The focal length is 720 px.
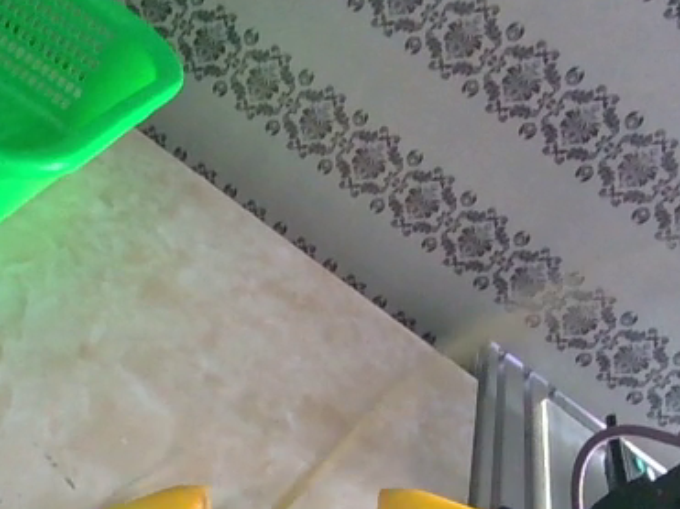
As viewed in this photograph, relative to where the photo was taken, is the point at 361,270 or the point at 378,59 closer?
the point at 378,59

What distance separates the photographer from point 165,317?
44.5 cm

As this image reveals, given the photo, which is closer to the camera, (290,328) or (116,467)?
(116,467)

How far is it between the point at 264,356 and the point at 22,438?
0.182 metres

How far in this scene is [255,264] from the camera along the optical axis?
55.4cm

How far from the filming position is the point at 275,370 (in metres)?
0.473

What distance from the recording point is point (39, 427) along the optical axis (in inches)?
13.07

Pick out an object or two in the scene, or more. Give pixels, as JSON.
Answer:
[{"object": "green basket", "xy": [63, 127]}]

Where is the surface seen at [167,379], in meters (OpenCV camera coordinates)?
(-0.099, 0.072, 0.406)

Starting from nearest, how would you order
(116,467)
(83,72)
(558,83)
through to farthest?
(116,467)
(83,72)
(558,83)

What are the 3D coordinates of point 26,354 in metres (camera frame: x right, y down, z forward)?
(-0.161, 0.051, 0.359)

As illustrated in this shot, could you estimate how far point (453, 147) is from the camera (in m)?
0.632

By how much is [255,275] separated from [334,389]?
108mm

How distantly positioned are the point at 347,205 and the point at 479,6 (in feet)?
0.674

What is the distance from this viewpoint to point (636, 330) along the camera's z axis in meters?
0.660

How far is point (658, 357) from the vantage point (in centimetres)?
66.6

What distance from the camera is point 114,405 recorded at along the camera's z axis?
14.52 inches

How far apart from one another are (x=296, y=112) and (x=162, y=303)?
0.263 metres
